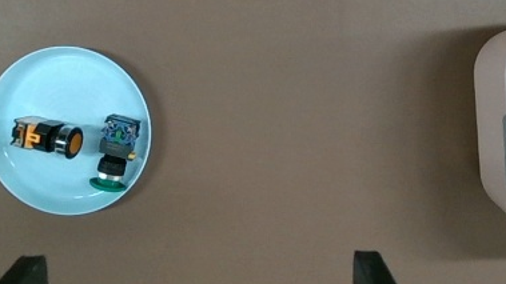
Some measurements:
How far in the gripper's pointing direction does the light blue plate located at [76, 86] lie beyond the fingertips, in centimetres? 40.8 centimetres
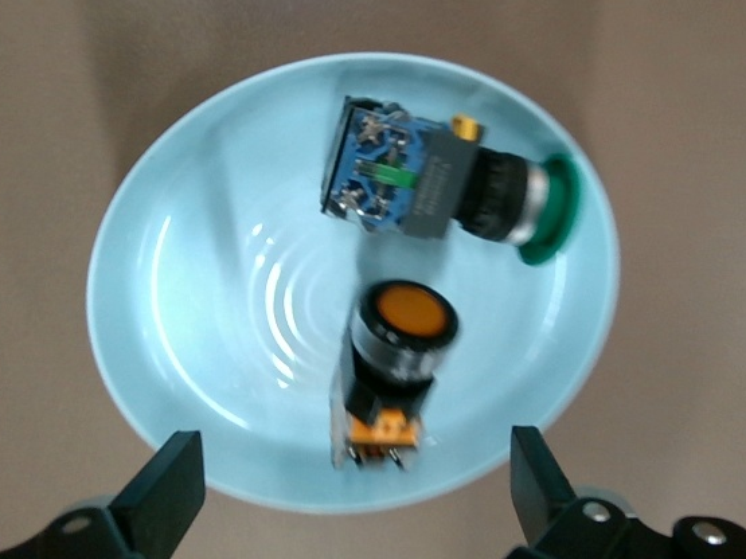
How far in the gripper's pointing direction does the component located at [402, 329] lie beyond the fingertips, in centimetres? 0.7 centimetres
